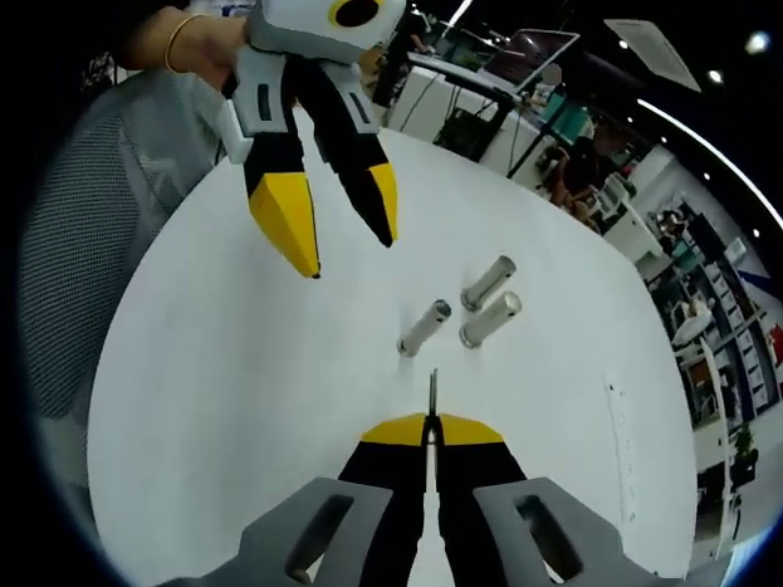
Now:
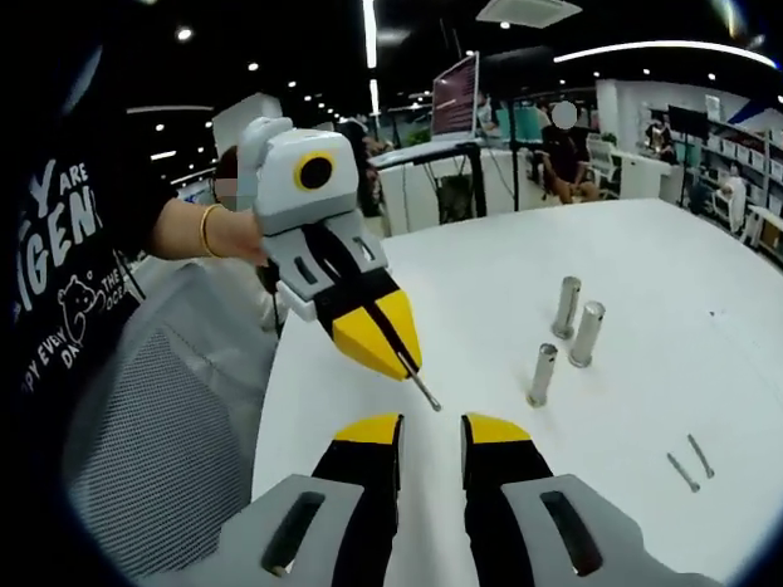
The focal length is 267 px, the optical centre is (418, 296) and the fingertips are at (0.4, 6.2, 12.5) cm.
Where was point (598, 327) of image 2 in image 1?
[505, 321]
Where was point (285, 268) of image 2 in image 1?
[244, 89]
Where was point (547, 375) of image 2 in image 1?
[428, 331]
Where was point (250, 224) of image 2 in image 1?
[236, 33]
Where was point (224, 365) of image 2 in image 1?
[154, 173]
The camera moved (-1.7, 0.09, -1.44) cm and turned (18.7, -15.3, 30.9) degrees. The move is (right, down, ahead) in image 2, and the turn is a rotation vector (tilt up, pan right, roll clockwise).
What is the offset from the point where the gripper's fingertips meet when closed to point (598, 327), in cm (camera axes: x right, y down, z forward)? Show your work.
In image 1: (505, 321)
Lens distortion: too large to triangulate
Depth ≈ 18.8 cm
Right of the camera ≈ 15.3 cm
Down from the camera ≈ 2.6 cm
From the fingertips = (right, down, depth) - fingertips = (15.3, 2.6, 18.8) - (0.4, 6.2, 12.5) = (14.9, -3.6, 6.3) cm
Is that point where the fingertips would close? no
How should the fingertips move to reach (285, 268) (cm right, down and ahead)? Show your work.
In image 1: (244, 89)
Lens distortion: too large to triangulate
Depth ≈ 15.0 cm
Right of the camera ≈ -8.2 cm
Down from the camera ≈ -1.7 cm
From the fingertips = (right, down, depth) - fingertips = (-8.2, -1.7, 15.0) - (0.4, 6.2, 12.5) = (-8.6, -7.9, 2.5) cm
Is that point where the fingertips would close? no
